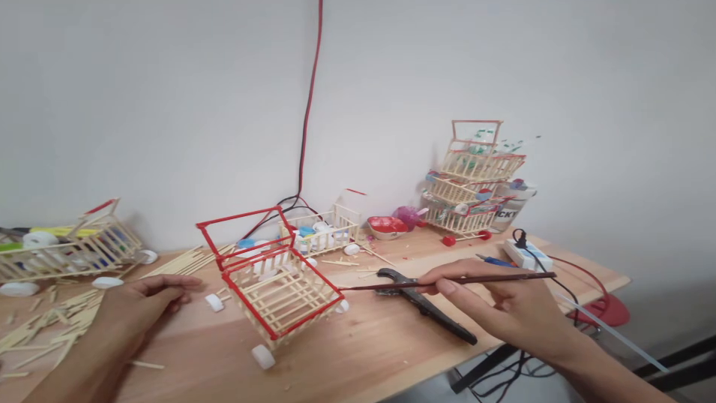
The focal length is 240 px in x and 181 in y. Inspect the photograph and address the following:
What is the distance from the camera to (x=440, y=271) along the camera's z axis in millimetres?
198

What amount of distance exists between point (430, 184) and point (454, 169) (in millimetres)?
76

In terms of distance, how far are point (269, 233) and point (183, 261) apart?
0.156 meters

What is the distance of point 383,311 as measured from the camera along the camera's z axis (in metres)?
0.336

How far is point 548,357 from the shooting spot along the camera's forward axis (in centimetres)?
15.8

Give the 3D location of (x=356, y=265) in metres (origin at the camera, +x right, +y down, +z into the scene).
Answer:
(-0.002, 0.165, 0.443)

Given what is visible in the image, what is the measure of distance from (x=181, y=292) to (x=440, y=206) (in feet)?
1.809

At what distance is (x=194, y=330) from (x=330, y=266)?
232mm

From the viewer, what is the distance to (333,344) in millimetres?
271

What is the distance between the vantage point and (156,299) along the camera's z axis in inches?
10.06

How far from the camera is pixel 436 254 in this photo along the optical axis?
51.3cm

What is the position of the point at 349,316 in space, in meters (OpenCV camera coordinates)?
(-0.011, 0.224, 0.323)

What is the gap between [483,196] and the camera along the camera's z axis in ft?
1.538

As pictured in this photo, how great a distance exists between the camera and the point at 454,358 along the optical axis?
272 mm

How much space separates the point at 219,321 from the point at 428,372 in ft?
0.931

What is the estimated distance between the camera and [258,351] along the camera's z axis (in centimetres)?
23.6

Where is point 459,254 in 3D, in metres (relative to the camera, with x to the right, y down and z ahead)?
(0.226, 0.157, 0.511)
